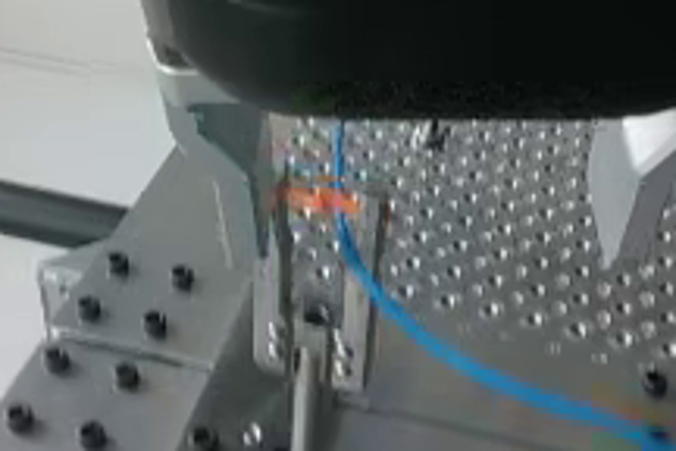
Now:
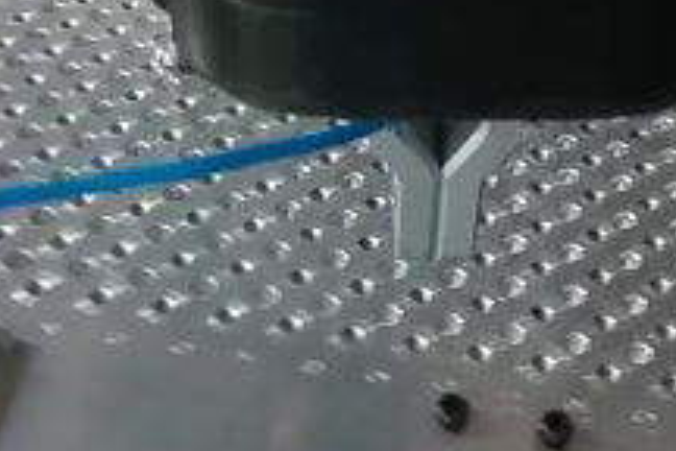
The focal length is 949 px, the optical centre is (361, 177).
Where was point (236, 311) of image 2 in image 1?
[496, 309]
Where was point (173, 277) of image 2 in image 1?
[450, 283]
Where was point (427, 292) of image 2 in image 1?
[627, 308]
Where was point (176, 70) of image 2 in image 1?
[428, 146]
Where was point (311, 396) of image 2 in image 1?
[556, 365]
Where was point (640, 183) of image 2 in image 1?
out of view
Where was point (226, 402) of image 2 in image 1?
[500, 363]
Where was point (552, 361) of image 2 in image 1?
out of view
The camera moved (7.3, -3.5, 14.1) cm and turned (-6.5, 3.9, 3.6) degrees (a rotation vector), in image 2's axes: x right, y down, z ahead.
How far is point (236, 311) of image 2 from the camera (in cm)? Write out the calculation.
Same point in image 1: (496, 309)
Lens distortion: small
With the camera's turn undone = (496, 309) rotated by (6.5, -3.9, -3.6) degrees = (434, 193)
Disparity in x = 434 - 236 = 198 px
Pixels from centre = 434 - 361 = 73 px
Depth = (focal length * move right - pixels from centre * move ahead) / disparity = (949 * 7.3 - 73 * 14.1) / 198 = (6927.7 - 1029.3) / 198 = 5898.4 / 198 = 29.8 cm
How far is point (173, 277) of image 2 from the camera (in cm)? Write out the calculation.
Same point in image 1: (450, 283)
Lens distortion: small
With the camera's turn undone = (450, 283) rotated by (6.5, -3.9, -3.6) degrees = (388, 171)
Disparity in x = 388 - 173 = 215 px
Pixels from centre = 388 - 361 = 27 px
Depth = (focal length * move right - pixels from centre * move ahead) / disparity = (949 * 7.3 - 27 * 14.1) / 215 = (6927.7 - 380.7) / 215 = 6547 / 215 = 30.5 cm
